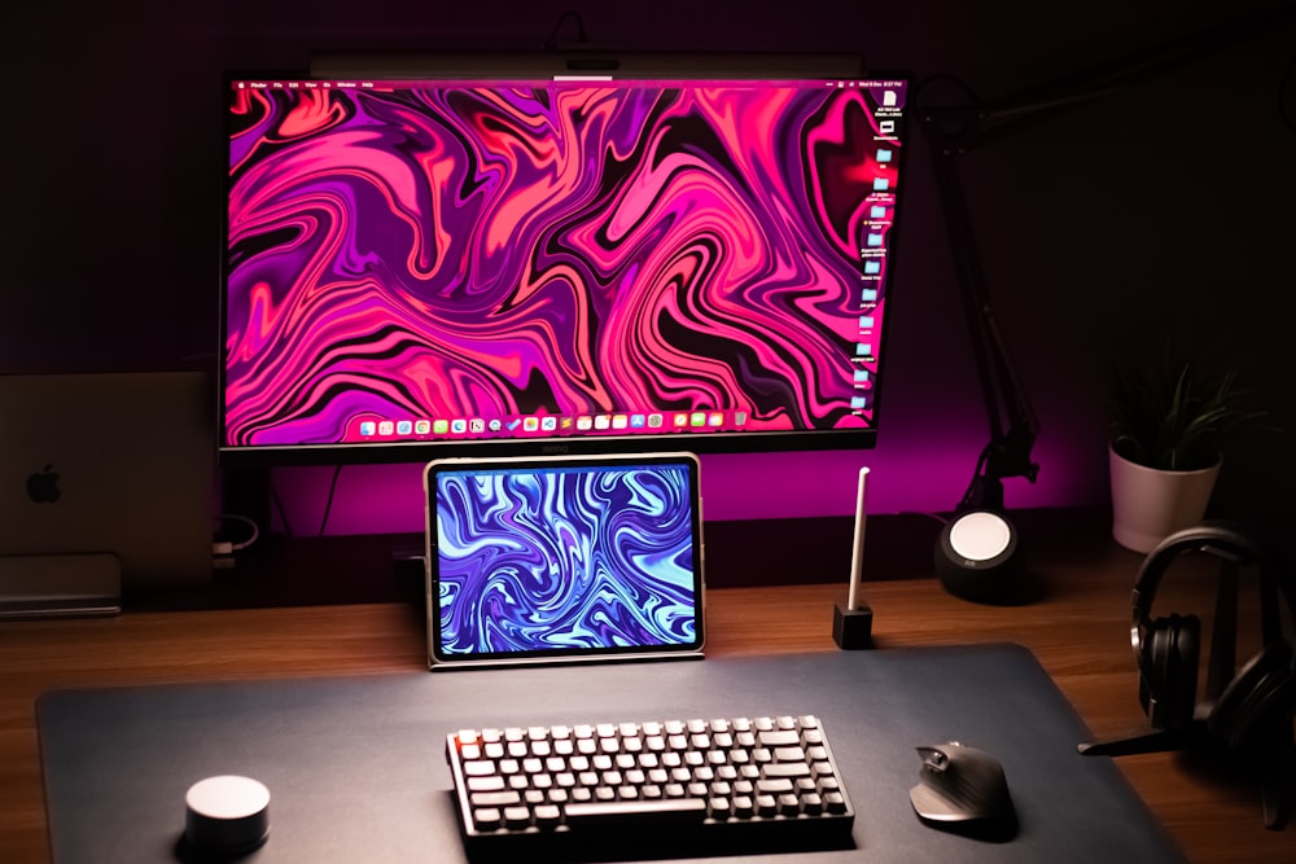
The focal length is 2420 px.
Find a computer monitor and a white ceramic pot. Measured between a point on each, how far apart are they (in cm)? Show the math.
Computer monitor: at (556, 258), depth ≈ 226.6 cm
White ceramic pot: at (1156, 501), depth ≈ 248.2 cm
Difference in the image plane ≈ 65.1 cm
Depth difference = 248.2 − 226.6 = 21.6 cm
Distance = √(difference in the image plane² + depth difference²) = √(65.1² + 21.6²) = 68.6 cm
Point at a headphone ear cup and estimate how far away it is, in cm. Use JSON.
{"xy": [1170, 671], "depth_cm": 210.1}
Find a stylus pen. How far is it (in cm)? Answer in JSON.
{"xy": [857, 543], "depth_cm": 225.7}
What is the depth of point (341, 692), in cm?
217.3
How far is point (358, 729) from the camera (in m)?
2.115
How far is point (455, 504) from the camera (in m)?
2.256
